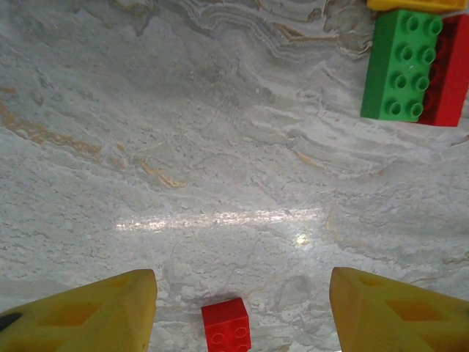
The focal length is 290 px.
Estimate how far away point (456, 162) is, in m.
0.233
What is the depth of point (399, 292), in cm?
7.1
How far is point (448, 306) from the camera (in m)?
0.064
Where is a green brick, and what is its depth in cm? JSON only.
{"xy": [403, 56], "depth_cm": 17.3}
